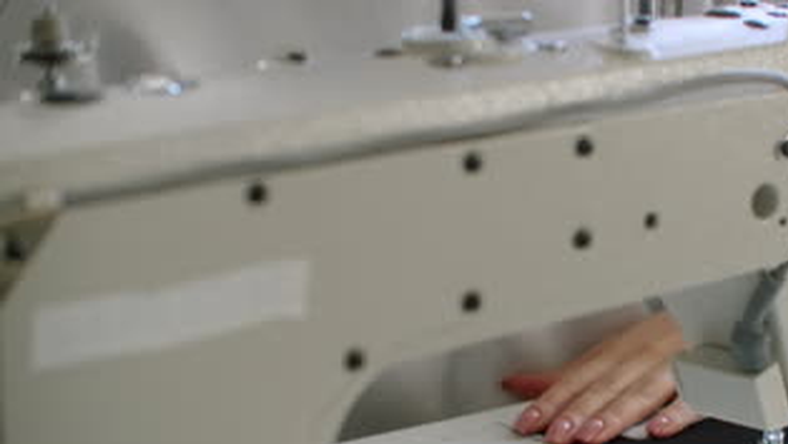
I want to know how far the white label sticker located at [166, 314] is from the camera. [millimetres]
934
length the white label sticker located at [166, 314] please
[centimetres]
9.2
